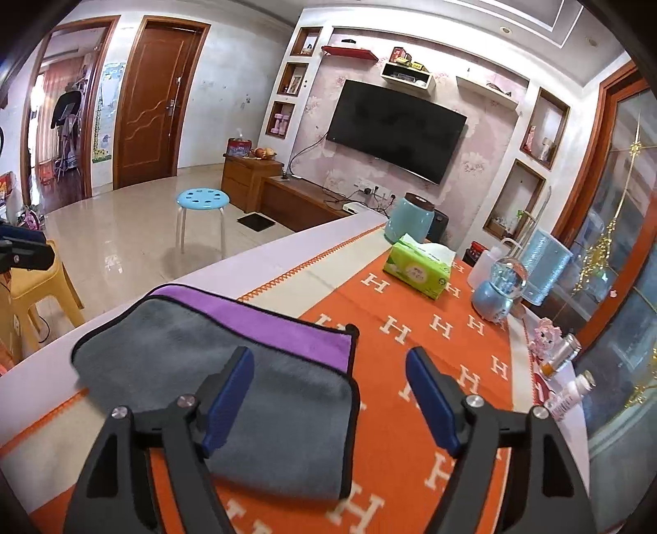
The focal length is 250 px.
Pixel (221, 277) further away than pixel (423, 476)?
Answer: Yes
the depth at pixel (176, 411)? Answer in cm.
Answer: 6.4
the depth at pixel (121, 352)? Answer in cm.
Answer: 18.6
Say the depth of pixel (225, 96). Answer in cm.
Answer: 249.7
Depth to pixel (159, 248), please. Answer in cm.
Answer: 147.9
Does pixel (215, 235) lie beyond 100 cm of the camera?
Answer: Yes
